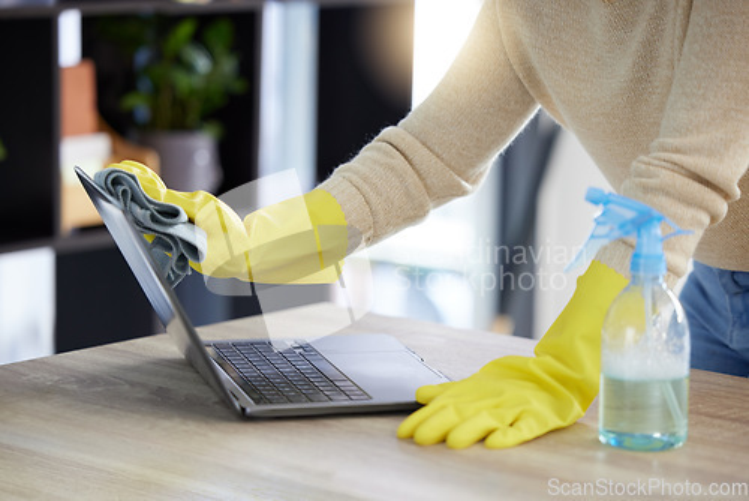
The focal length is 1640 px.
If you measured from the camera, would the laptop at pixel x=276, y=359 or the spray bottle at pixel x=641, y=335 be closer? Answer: the spray bottle
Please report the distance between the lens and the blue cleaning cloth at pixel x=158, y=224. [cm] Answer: approximately 147.9 centimeters
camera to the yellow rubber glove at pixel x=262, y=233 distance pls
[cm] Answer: approximately 159.8 centimeters
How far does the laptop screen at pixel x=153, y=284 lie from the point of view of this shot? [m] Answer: approximately 1.437 meters
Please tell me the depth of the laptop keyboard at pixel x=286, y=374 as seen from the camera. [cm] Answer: approximately 151.5 centimeters
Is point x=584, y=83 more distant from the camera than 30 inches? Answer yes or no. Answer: yes
